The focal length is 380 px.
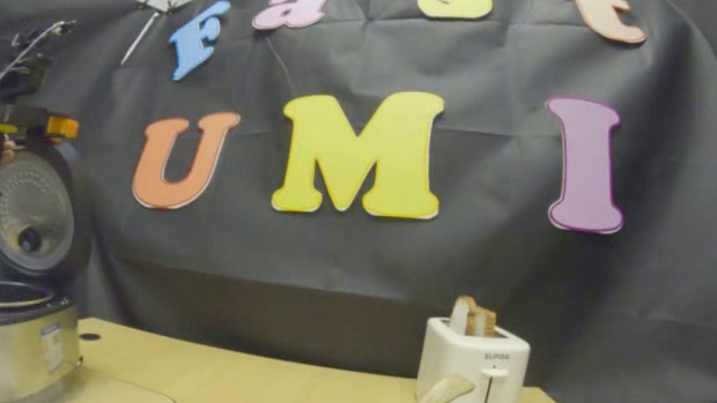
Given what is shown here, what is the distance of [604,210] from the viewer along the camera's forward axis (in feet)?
2.117

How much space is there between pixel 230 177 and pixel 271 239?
217mm

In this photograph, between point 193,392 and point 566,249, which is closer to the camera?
point 193,392

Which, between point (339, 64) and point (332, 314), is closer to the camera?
point (332, 314)

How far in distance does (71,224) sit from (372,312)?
57.0cm

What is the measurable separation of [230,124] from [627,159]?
0.918m

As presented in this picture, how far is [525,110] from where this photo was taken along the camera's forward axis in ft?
2.435

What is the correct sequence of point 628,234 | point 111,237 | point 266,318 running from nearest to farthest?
point 628,234, point 266,318, point 111,237

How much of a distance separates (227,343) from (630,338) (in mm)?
895

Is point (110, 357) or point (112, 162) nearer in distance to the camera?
point (110, 357)

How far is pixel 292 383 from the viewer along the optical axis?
601 millimetres

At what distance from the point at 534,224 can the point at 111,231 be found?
42.32 inches

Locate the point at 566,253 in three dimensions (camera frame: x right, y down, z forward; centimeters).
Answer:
(40.1, 8.5, 65.8)

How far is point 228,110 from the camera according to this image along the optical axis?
3.170ft

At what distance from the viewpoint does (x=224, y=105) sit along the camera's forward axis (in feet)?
3.200

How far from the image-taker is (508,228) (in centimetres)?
68.8

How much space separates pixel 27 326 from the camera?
306mm

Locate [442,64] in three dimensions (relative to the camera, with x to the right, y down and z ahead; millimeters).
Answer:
(194, -384, 845)

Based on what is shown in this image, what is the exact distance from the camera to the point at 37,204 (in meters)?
0.418

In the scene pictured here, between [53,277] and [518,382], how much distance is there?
2.265 feet

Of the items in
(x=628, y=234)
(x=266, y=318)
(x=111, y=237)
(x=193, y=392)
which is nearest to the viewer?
(x=193, y=392)

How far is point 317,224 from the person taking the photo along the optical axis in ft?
2.609

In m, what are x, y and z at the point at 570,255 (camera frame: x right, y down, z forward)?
(0.411, 0.089, 0.656)
